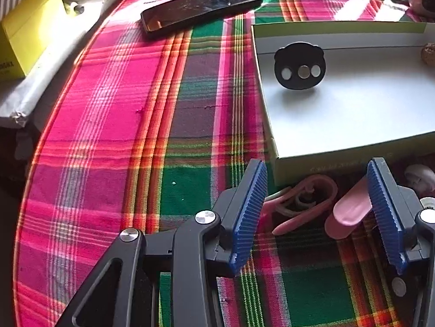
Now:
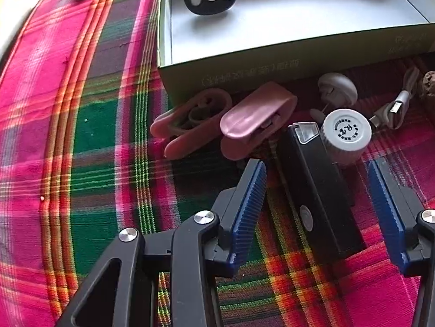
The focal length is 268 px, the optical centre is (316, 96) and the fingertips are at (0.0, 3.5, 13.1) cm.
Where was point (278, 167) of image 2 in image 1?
[371, 244]
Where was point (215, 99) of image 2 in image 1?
[321, 185]
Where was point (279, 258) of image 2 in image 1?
[368, 316]
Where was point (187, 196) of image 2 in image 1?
[291, 267]
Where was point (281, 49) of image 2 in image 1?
[380, 146]
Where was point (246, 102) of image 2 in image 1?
[353, 192]
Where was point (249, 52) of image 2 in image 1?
[355, 149]
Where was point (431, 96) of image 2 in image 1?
out of view
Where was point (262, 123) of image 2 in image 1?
[366, 210]
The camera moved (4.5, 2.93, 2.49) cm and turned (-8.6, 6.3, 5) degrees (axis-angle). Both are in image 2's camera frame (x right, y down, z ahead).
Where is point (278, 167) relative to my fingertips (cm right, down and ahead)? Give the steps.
Same point in image 1: (371, 244)
Lens distortion: too large to triangulate
Estimated depth ≈ 14.1 cm
Right of the camera ≈ -2.0 cm
Down from the camera ≈ 3.9 cm
From the fingertips = (right, down, depth) − fingertips = (-2.0, 3.9, 14.1) − (0.0, 3.5, 13.1) = (-2.0, 0.4, 1.0) cm
Between the fingers? maybe
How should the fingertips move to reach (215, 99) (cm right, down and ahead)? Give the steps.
Same point in image 1: (321, 185)
Lens distortion: small
Without the rotation = (321, 185) rotated by (8.6, -6.3, -5) degrees = (298, 143)
Shift in x = 298 − 215 = 83 px
Pixels from centre = 298 − 316 = -18 px
Depth = (focal length × move right − pixels from centre × move ahead) / shift = (268 × 4.5 − (-18) × 2.49) / 83 = (1206 − (-44.82)) / 83 = 1250.82 / 83 = 15.1 cm
Right of the camera ≈ -5.9 cm
Down from the camera ≈ 0.2 cm
From the fingertips = (right, down, depth) − fingertips = (-5.9, 0.2, 15.1) − (0.0, 3.5, 13.1) = (-5.9, -3.3, 2.0) cm
Between the fingers? no
